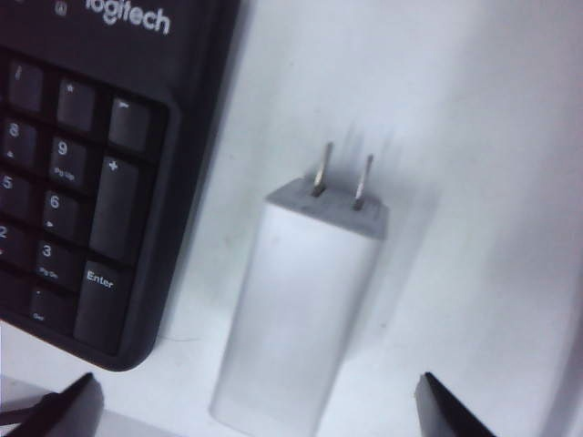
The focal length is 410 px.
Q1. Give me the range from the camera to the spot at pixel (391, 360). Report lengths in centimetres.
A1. 15

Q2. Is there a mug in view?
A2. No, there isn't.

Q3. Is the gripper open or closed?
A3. The gripper is open.

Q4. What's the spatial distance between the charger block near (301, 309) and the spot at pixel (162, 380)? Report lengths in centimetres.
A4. 10

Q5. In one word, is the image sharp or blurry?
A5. Blurry

